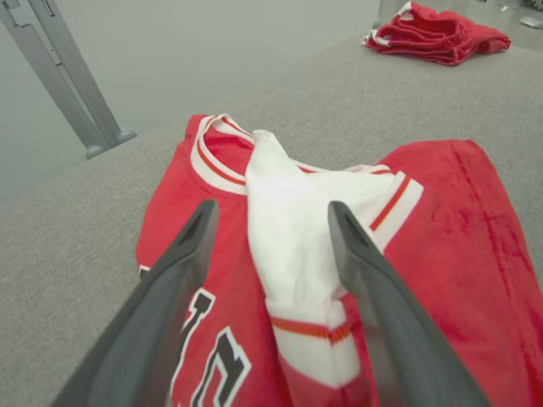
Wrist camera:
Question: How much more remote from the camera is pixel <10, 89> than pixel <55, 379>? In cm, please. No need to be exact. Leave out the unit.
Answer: 27

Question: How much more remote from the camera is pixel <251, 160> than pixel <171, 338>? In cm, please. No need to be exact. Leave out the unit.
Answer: 10

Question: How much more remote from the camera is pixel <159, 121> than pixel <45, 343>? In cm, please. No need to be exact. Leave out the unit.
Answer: 47

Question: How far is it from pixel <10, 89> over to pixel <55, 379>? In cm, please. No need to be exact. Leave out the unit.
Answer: 50

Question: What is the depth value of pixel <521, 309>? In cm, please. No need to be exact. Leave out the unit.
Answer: 14

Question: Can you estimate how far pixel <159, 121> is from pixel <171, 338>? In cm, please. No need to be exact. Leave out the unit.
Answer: 63

